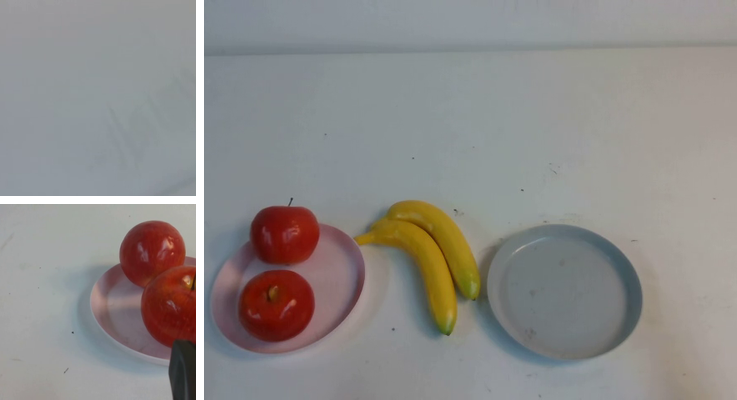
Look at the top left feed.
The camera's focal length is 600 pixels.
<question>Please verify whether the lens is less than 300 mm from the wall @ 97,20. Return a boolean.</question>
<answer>false</answer>
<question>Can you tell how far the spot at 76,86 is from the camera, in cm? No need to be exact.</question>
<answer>roughly 62 cm</answer>
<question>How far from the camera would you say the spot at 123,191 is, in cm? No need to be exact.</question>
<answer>roughly 68 cm</answer>
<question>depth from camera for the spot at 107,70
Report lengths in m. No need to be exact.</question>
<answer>roughly 0.62 m</answer>
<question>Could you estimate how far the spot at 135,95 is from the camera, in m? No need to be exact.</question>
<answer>roughly 0.64 m</answer>
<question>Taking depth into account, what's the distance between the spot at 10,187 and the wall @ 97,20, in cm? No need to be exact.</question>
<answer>roughly 20 cm</answer>
